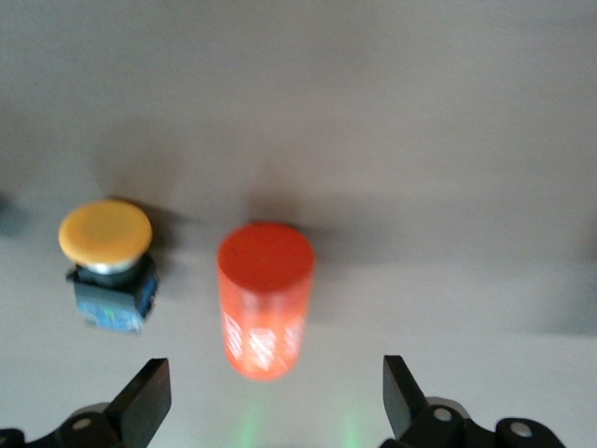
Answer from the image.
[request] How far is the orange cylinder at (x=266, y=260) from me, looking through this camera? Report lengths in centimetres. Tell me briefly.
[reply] The distance from the camera to the orange cylinder at (x=266, y=260) is 16.7 cm.
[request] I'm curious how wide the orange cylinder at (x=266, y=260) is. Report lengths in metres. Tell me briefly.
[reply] For the orange cylinder at (x=266, y=260), the width is 0.043 m.
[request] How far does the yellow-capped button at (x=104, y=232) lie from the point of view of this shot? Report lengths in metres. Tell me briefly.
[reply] From the lens, the yellow-capped button at (x=104, y=232) is about 0.169 m away.
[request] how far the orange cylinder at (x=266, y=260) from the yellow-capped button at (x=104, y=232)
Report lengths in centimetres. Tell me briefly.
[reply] The orange cylinder at (x=266, y=260) and the yellow-capped button at (x=104, y=232) are 7.7 cm apart.
